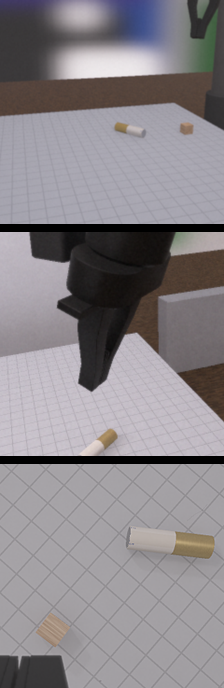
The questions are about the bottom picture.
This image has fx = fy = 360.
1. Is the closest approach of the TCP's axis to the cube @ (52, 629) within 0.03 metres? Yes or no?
no
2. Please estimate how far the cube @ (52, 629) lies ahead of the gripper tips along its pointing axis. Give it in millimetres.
161 millimetres
